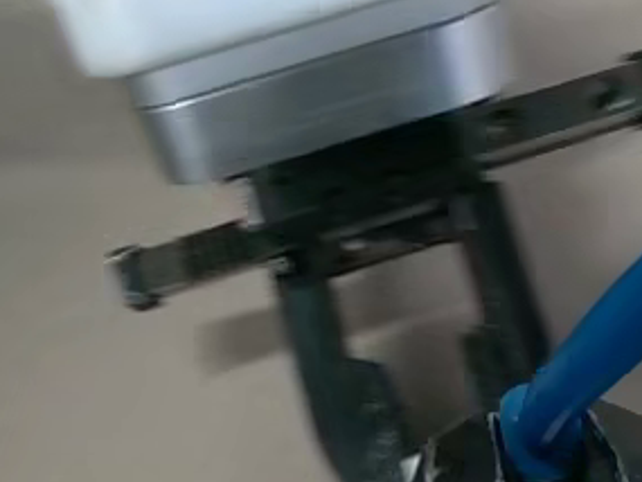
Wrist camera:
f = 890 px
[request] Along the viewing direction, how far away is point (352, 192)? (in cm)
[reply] 15.9 cm
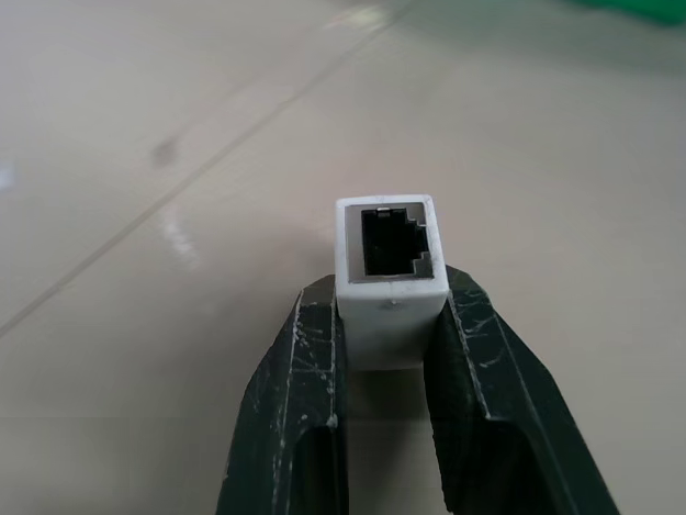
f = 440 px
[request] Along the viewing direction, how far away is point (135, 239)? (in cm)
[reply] 12.5 cm
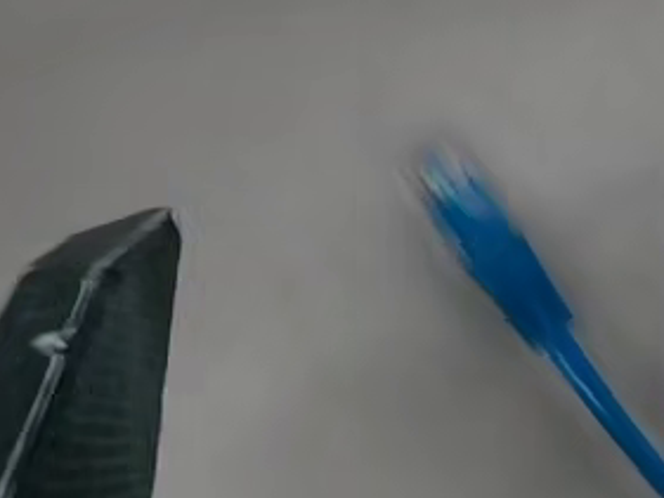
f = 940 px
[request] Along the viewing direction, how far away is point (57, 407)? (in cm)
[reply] 6.8 cm
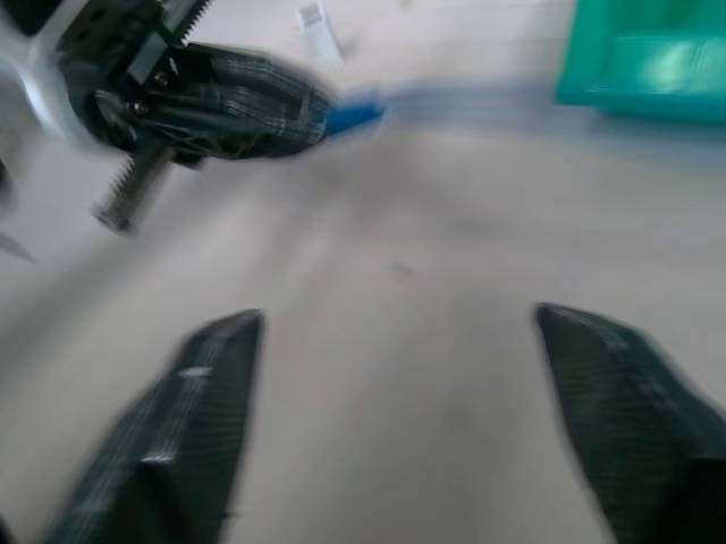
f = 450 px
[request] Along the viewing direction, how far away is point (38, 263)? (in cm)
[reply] 30.9 cm
